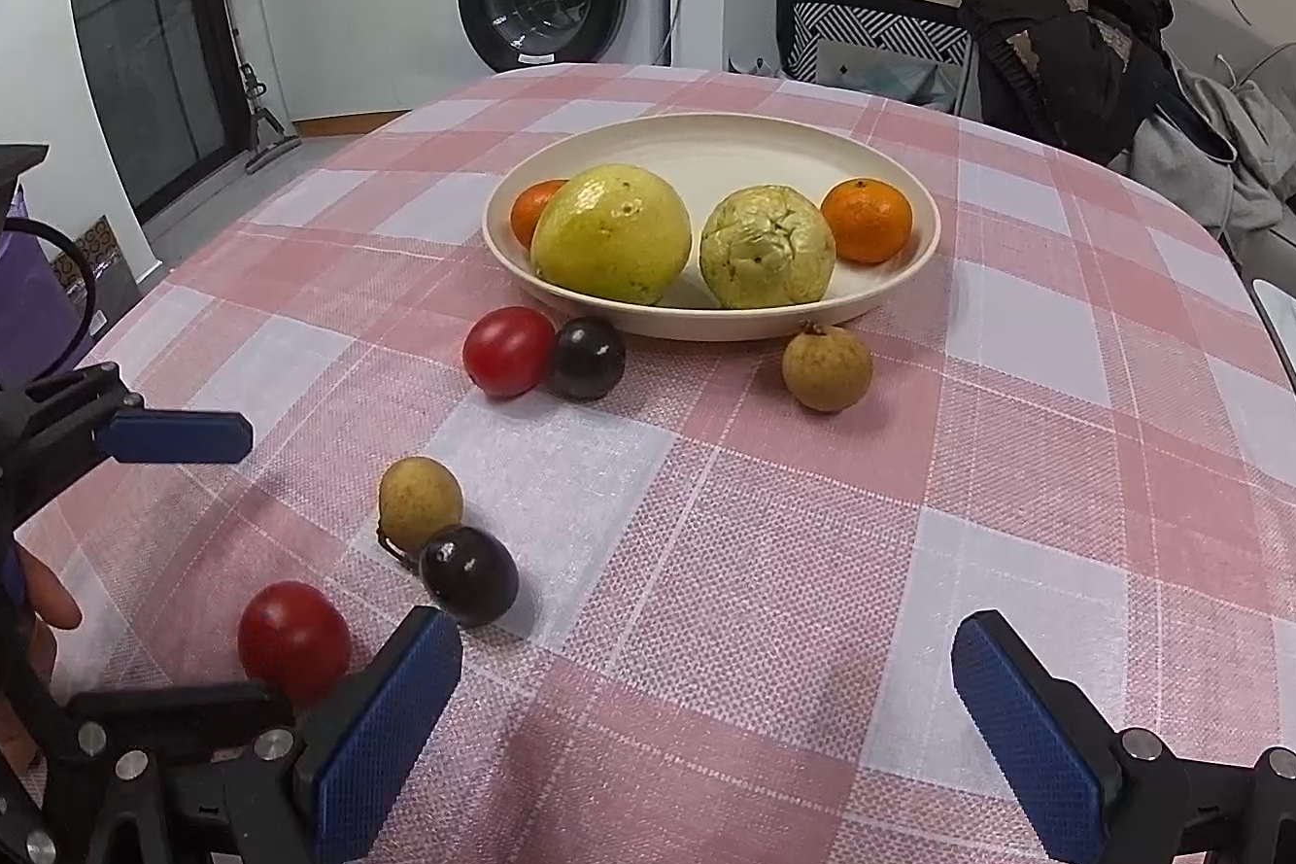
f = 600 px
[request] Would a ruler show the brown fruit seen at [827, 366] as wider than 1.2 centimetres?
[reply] Yes
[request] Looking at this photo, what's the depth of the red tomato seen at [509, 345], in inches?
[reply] 7.0 inches
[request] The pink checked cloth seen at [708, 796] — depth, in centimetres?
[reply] 11.6 centimetres
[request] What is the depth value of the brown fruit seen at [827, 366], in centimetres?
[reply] 17.1 centimetres
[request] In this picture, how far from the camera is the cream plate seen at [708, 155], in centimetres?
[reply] 30.3 centimetres
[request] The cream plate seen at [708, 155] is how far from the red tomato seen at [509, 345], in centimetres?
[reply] 19.3 centimetres
